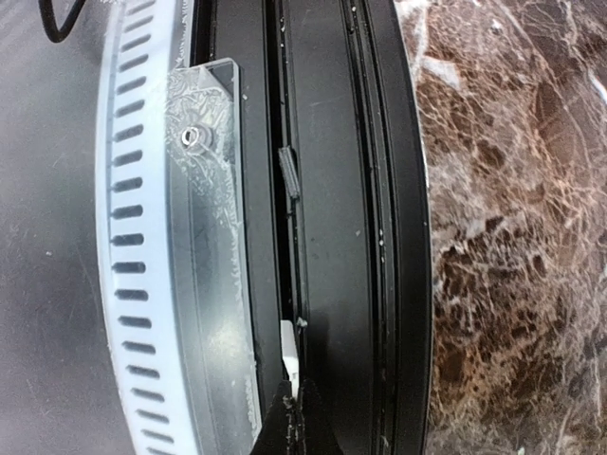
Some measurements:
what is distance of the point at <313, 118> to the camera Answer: about 10.2 centimeters
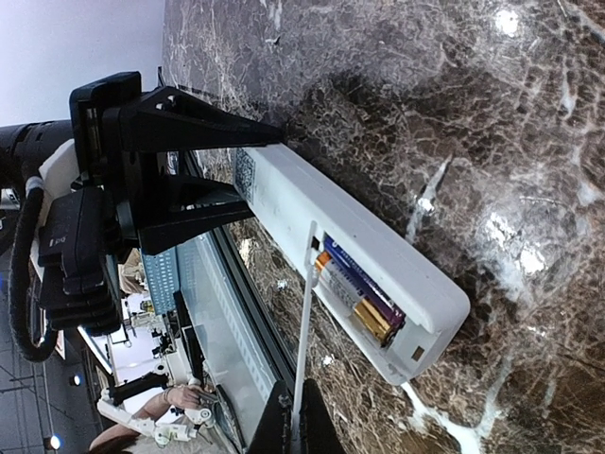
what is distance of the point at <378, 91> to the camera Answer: about 10.3 centimeters
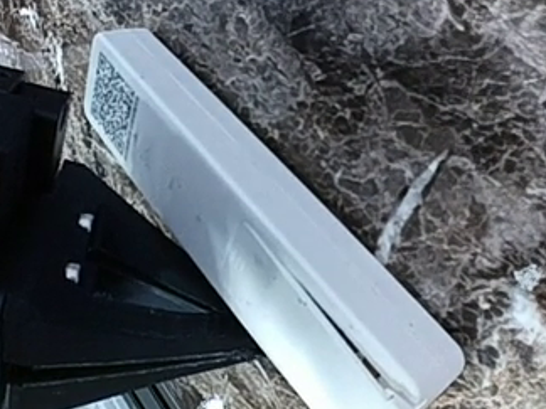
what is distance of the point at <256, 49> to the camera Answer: about 15.3 centimeters
